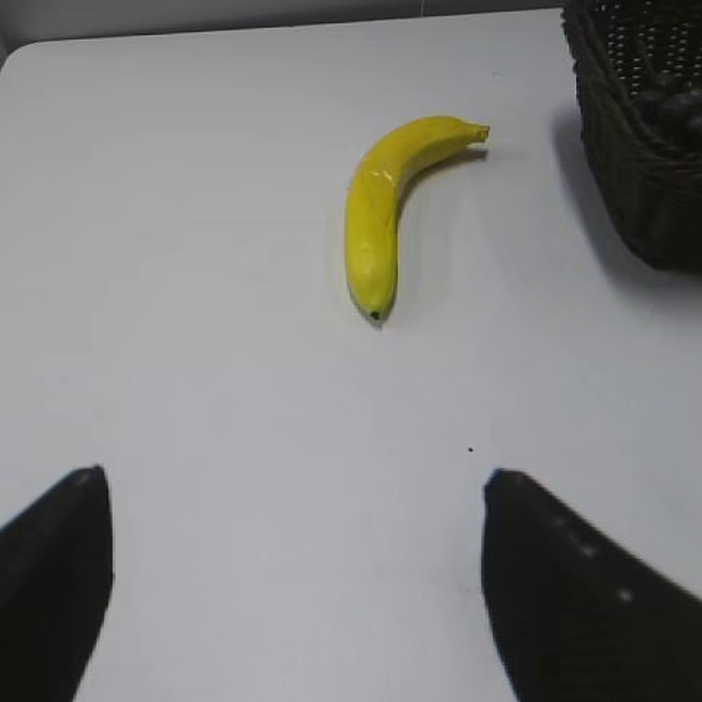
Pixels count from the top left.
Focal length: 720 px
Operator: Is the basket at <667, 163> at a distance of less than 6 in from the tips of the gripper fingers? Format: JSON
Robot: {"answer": false}
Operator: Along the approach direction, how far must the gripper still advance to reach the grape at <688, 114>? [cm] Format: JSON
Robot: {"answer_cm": 35.7}
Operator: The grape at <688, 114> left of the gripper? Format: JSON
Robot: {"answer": false}
